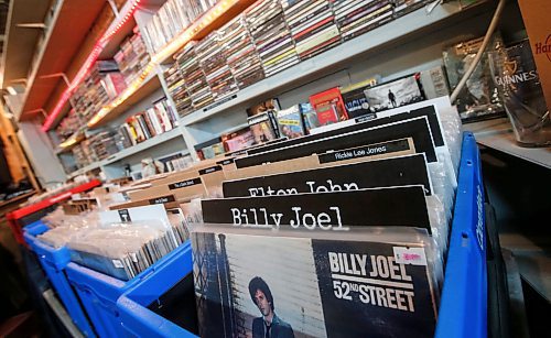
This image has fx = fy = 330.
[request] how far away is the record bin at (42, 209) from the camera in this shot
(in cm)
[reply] 187.5 cm
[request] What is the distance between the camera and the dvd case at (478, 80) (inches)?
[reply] 28.4 in
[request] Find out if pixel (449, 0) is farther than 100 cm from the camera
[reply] No
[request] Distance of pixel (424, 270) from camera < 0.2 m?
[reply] No
